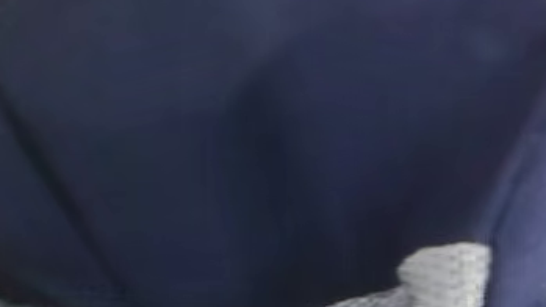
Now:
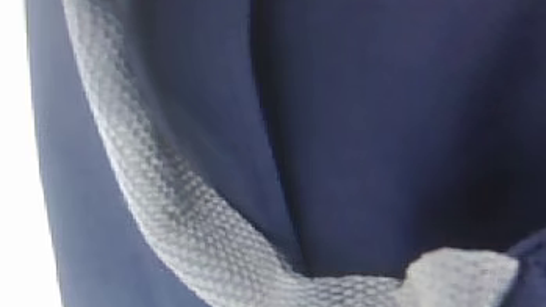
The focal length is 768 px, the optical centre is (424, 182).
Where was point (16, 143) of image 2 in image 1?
out of view
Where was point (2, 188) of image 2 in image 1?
out of view
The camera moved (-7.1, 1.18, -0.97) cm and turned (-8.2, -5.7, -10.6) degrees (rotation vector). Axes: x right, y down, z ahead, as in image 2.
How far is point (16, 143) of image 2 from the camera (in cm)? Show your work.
Match in image 1: out of view, so can't triangulate
Depth by eye ≈ 23.4 cm
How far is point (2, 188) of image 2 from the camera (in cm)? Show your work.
Match in image 1: out of view, so can't triangulate
Depth by eye ≈ 23.2 cm
